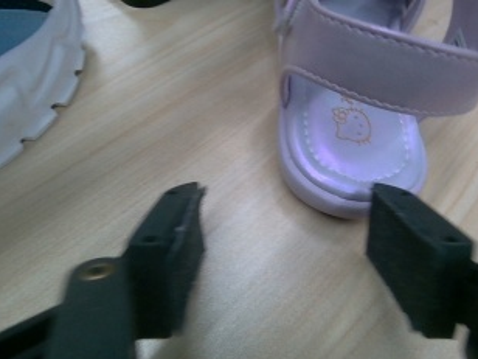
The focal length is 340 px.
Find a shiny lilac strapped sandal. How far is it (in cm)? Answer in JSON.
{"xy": [370, 78], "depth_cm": 8.1}
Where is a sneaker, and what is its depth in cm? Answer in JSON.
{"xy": [5, 52], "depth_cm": 11.0}
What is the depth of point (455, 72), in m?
0.077
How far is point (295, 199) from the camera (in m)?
0.124
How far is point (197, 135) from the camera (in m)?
0.135
